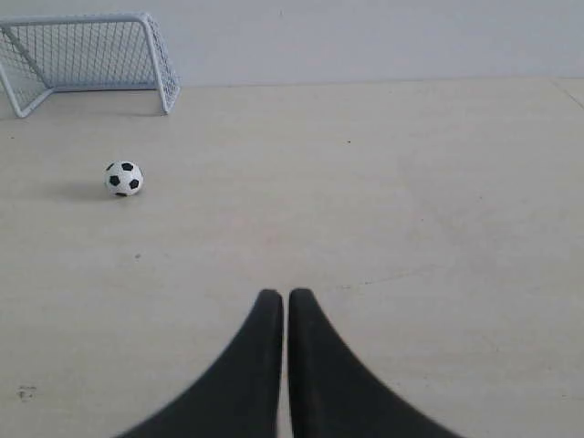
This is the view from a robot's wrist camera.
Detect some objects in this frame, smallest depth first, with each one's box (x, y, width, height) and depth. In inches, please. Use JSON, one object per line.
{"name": "black and white soccer ball", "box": [105, 161, 38, 36], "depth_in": 16.9}
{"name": "white soccer goal", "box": [0, 13, 180, 105], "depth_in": 24.6}

